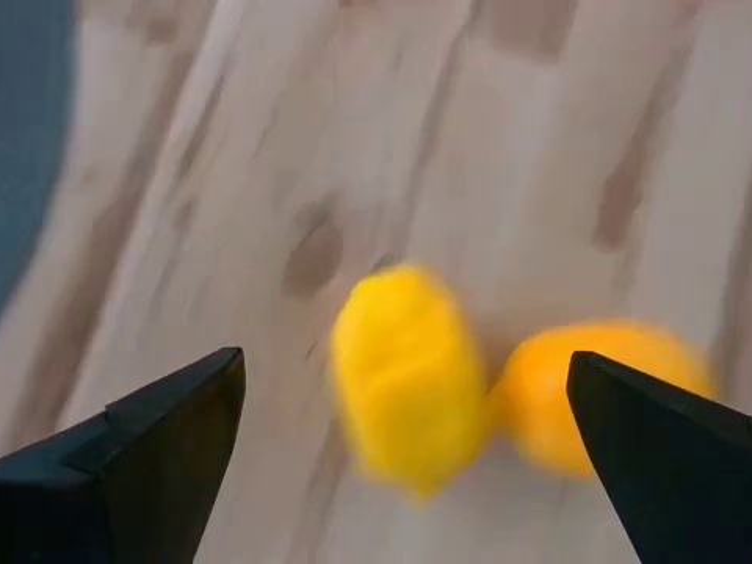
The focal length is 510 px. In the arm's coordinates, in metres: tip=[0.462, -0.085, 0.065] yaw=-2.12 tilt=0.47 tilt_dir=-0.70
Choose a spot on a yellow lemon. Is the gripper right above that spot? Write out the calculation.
Yellow lemon: pixel (408, 367)
Where the gripper would land: (401, 369)
Gap right in the image ≈ 0.002 m
Gap up in the image ≈ 0.001 m
Image right, in the arm's axes = (cos(yaw), sin(yaw)) = (cos(-2.12), sin(-2.12)) = (-0.522, -0.853)
Image up, in the arm's axes = (-sin(yaw), cos(yaw)) = (0.853, -0.522)
Move = gap right × image right + gap up × image up = 0.002 × (-0.522, -0.853) + 0.001 × (0.853, -0.522) = (0.000, -0.002) m
Goal = tip + move = (0.462, -0.085) + (0.000, -0.002) = (0.462, -0.087) m
Length of the move = √(0.000² + (-0.002)²) = 0.002 m
Lined up (within 0.02 m)? 0.002 < 0.02, so yes
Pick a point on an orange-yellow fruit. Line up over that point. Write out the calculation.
Orange-yellow fruit: pixel (635, 343)
Where the gripper would land: (401, 369)
Gap right in the image ≈ 0.071 m
Gap up in the image ≈ 0.007 m
Image right, in the arm's axes = (cos(yaw), sin(yaw)) = (cos(-2.12), sin(-2.12)) = (-0.522, -0.853)
Image up, in the arm's axes = (-sin(yaw), cos(yaw)) = (0.853, -0.522)
Move = gap right × image right + gap up × image up = 0.071 × (-0.522, -0.853) + 0.007 × (0.853, -0.522) = (-0.031, -0.064) m
Goal = tip + move = (0.462, -0.085) + (-0.031, -0.064) = (0.431, -0.149) m
Length of the move = √((-0.031)² + (-0.064)²) = 0.071 m
Lined up to begin with (within 0.02 m)? 0.071 ≥ 0.02, so no
